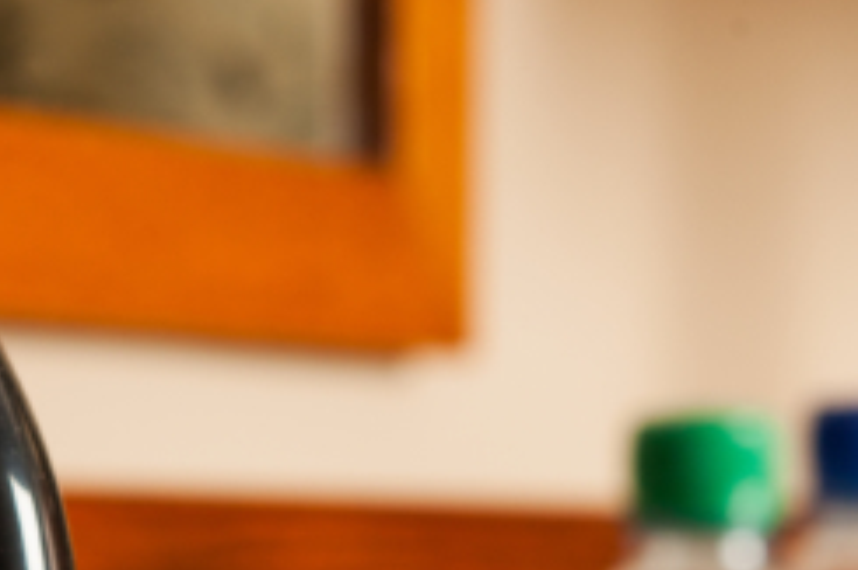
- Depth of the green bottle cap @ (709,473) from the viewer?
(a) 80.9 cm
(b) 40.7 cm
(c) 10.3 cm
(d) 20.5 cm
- a
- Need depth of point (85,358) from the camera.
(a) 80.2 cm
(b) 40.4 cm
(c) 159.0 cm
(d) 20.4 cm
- a
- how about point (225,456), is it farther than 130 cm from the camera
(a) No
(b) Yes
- a
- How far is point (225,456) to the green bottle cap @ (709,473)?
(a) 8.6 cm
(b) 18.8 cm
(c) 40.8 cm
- a
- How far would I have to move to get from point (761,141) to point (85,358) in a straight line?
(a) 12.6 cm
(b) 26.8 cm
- b
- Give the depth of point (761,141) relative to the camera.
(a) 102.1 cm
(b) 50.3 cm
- a
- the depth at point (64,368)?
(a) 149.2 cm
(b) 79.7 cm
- b
